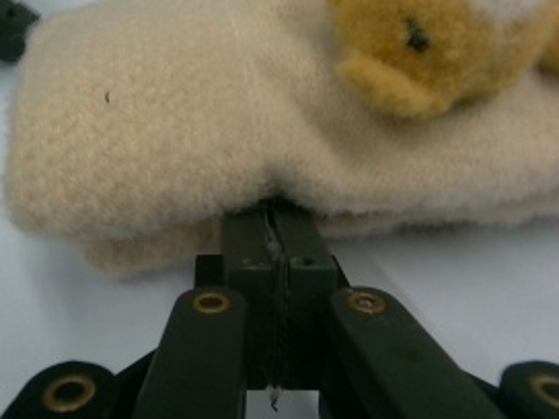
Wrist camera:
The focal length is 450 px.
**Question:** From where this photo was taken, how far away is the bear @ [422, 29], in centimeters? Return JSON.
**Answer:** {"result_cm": 9.6}

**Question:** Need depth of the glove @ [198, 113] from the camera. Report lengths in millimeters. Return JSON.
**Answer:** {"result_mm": 98}

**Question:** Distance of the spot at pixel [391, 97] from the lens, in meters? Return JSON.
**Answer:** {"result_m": 0.100}

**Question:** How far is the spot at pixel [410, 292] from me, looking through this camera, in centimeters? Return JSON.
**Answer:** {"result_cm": 11.4}

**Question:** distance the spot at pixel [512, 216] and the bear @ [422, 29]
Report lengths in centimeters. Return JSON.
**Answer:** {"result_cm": 5.5}

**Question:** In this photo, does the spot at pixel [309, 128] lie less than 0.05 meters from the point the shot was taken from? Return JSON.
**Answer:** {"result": false}

